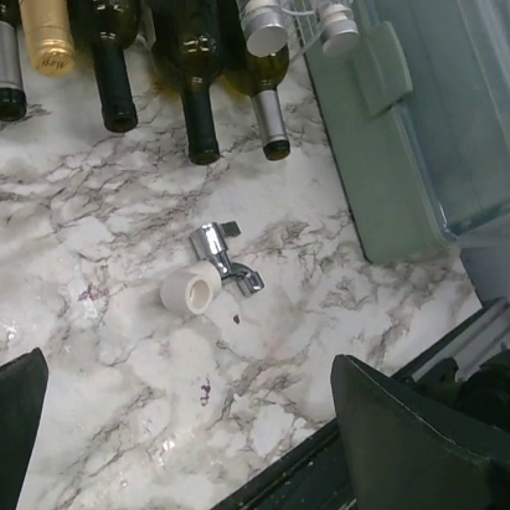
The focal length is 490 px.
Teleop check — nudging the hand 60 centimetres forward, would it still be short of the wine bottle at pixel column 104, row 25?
No

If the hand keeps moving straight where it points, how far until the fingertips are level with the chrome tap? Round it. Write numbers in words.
Twenty-six centimetres

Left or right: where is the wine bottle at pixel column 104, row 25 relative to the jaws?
Left

